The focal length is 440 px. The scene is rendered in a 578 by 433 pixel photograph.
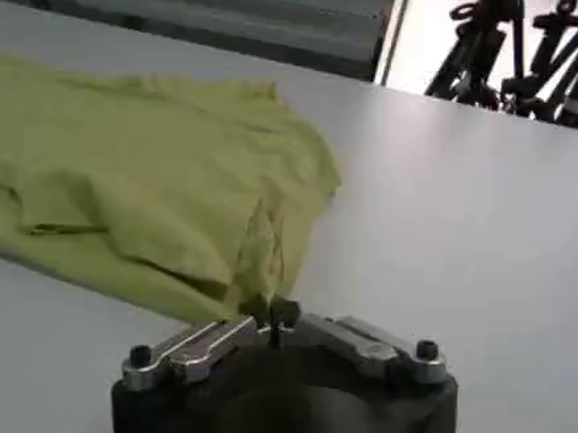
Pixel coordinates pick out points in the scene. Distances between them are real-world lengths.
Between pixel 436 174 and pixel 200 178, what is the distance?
8.62 inches

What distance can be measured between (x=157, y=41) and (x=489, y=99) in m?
0.864

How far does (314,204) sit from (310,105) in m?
0.214

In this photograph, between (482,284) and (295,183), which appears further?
(295,183)

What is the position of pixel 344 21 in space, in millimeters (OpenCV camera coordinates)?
(163, -582, 1315)

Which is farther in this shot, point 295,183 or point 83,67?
point 83,67

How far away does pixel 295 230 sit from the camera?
0.993ft

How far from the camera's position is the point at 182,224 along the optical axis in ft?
0.892

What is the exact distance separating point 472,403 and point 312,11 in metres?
1.363

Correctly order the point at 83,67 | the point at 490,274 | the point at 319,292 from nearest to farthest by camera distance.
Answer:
the point at 319,292, the point at 490,274, the point at 83,67

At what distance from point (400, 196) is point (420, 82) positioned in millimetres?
1256

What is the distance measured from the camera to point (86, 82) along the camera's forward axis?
0.463 m

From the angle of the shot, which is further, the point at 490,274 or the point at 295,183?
the point at 295,183

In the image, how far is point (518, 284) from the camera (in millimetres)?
296

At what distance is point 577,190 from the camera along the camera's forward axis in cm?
43.0

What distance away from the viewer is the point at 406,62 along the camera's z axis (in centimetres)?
148.3

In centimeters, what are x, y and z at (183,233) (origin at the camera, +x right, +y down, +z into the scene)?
(-6.3, 1.0, 25.9)

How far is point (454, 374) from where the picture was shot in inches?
8.93

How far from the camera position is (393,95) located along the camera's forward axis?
589 mm

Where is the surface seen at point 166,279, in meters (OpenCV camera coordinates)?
(-0.068, 0.035, 0.236)

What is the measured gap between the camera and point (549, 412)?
217 millimetres

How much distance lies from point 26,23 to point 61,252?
0.590 meters

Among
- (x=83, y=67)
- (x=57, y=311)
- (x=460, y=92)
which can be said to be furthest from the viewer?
(x=460, y=92)
